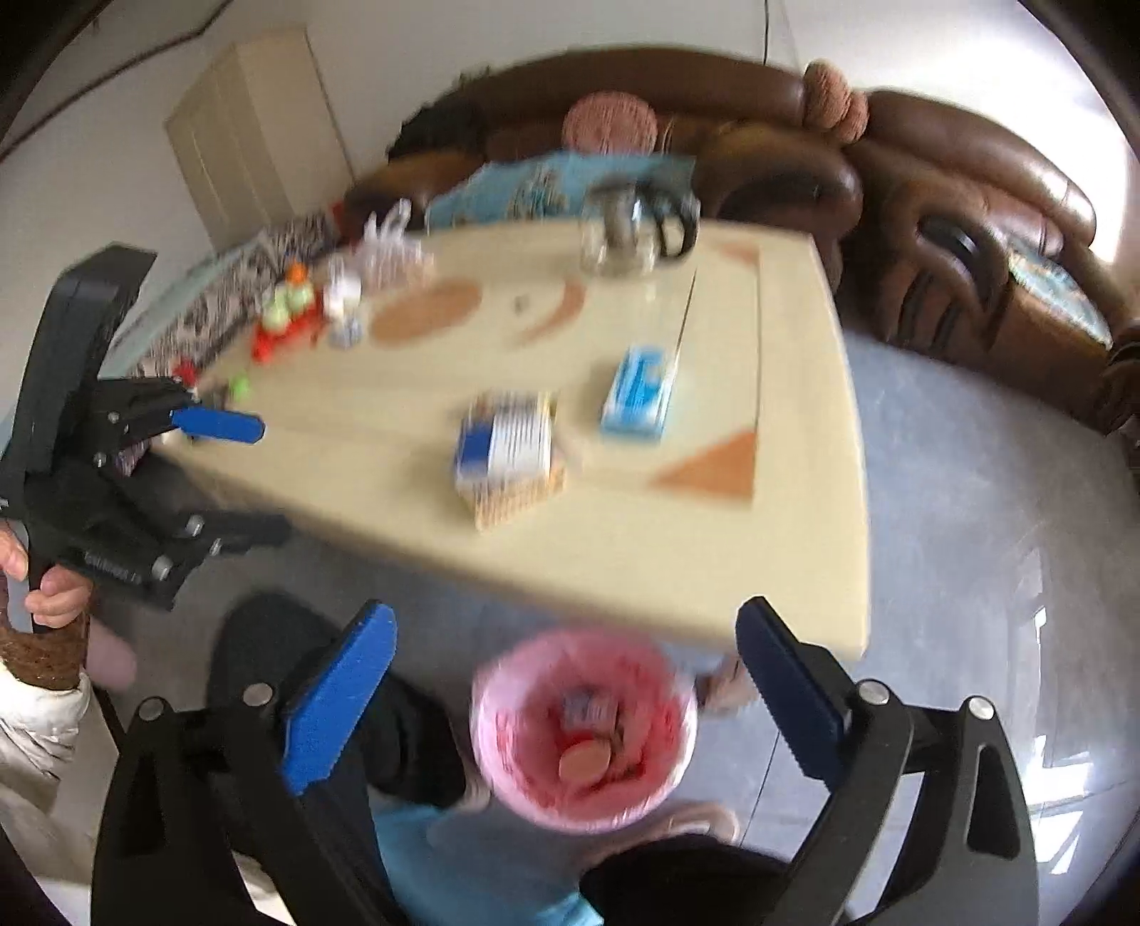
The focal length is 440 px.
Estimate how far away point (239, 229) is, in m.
2.063
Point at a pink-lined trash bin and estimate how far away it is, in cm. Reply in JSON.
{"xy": [499, 741], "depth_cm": 48.4}
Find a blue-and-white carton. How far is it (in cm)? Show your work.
Pixel: (510, 446)
Edges: (453, 467), (557, 451)
Size in pixels = sqrt((557 - 453)**2 + (467 - 451)**2) = 105 px
Real size ~ 9.5 cm
Distance from the camera = focal length * real size / size in pixels = 440 * 9.5 / 105 = 39.8 cm
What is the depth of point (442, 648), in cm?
79.8
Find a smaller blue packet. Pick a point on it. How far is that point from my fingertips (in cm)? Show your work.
Where the fingertips would meet: pixel (567, 601), depth ~ 12.9 cm
Smaller blue packet: pixel (638, 392), depth ~ 43.5 cm
Ahead = object depth - fingertip depth = 43.5 - 12.9 = 30.6 cm
Right of the fingertips ~ 7.5 cm
Down from the fingertips ~ -12.6 cm
Straight-line distance = sqrt(ahead**2 + right**2 + down**2) = sqrt(30.6**2 + 7.5**2 + (-12.6)**2) = 33.9 cm
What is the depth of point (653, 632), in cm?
32.3
